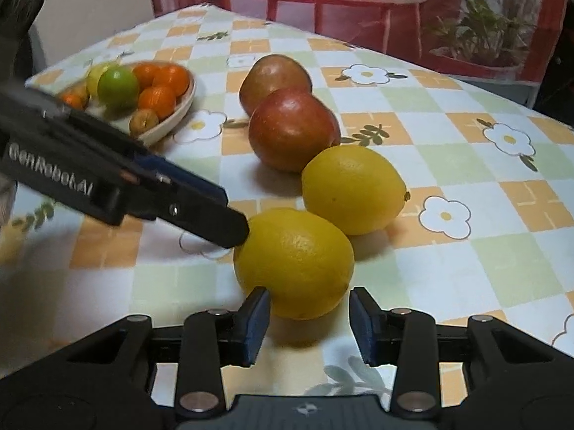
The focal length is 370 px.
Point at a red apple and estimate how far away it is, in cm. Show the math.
Position in the image: (291, 124)
Opposite edges: (255, 154), (323, 104)
Size in pixels = √((323 − 255)² + (154 − 104)²) = 84 px
Physical size ≈ 5.9 cm
Depth = focal length × physical size / size in pixels = 370 × 5.9 / 84 = 26.0 cm
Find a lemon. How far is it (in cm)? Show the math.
Position in the image: (352, 187)
Opposite edges: (310, 161), (397, 215)
Size in pixels = √((397 − 310)² + (215 − 161)²) = 102 px
Physical size ≈ 6.1 cm
Depth = focal length × physical size / size in pixels = 370 × 6.1 / 102 = 22.1 cm
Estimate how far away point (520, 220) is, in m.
0.25
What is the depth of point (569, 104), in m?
1.01
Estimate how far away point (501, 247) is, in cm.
22.9
